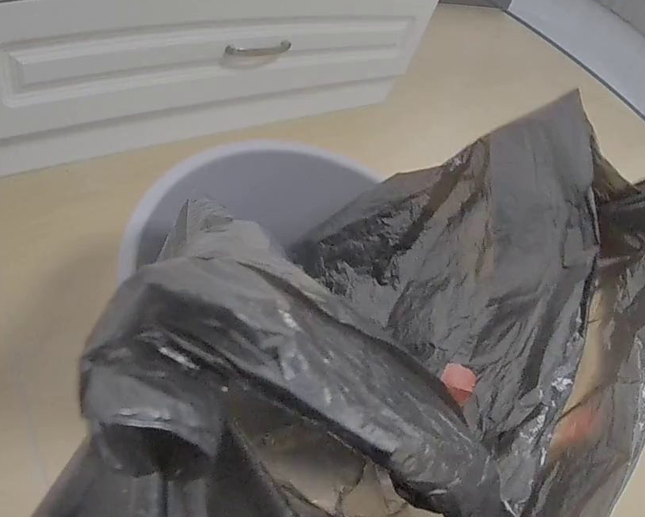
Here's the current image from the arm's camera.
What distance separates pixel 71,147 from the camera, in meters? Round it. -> 0.47m.
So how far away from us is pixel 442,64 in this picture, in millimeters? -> 1156mm.
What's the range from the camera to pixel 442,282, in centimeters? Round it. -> 25cm.
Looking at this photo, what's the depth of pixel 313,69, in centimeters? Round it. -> 64cm.
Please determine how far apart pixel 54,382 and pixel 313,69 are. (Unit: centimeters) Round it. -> 59cm.
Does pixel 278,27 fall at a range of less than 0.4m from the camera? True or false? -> False.
